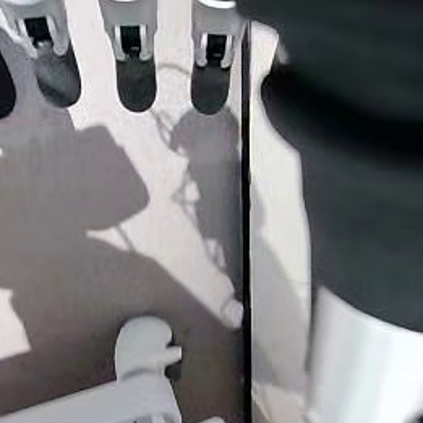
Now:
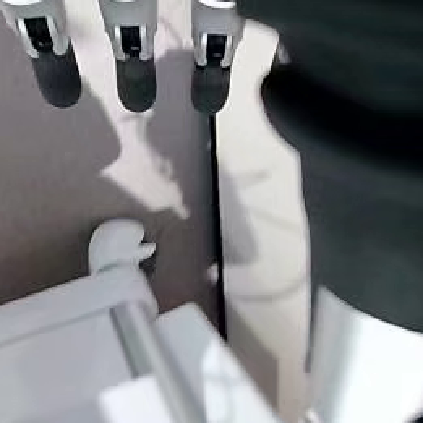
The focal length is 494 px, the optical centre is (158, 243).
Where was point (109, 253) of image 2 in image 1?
[135, 356]
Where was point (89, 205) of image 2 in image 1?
[117, 301]
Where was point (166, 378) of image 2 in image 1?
out of view
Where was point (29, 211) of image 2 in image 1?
[59, 307]
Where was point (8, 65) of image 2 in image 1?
[50, 173]
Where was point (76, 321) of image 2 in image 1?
out of view
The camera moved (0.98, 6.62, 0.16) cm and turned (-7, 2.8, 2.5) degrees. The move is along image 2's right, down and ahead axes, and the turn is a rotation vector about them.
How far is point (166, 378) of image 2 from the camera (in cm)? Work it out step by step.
Same point in image 1: out of view, so can't triangulate
Estimated depth ≈ 57.8 cm
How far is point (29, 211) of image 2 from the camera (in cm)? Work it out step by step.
Same point in image 1: (59, 307)
Lens distortion: small
Without the rotation = (59, 307) rotated by (7, -2.8, -2.5) degrees = (36, 251)
Parallax in y = 251 − 211 = 40 px
Pixels from centre = 251 − 243 = 8 px
Depth = (focal length × move down − pixels from centre × move ahead) / parallax = (494 × 6.62 − 8 × 0.16) / 40 = (3270.28 − 1.28) / 40 = 3269 / 40 = 81.7 cm
